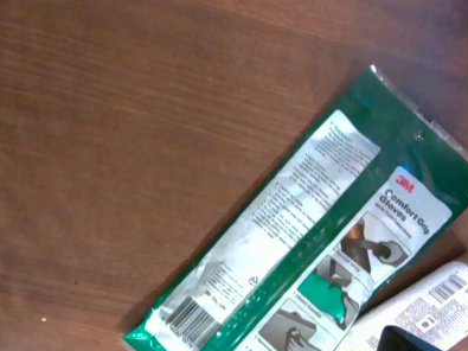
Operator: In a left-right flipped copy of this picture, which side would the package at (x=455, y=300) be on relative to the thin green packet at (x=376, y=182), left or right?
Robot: left
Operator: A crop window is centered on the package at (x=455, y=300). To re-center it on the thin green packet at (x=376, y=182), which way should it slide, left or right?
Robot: left
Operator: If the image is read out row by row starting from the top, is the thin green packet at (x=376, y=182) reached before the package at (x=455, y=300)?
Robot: yes
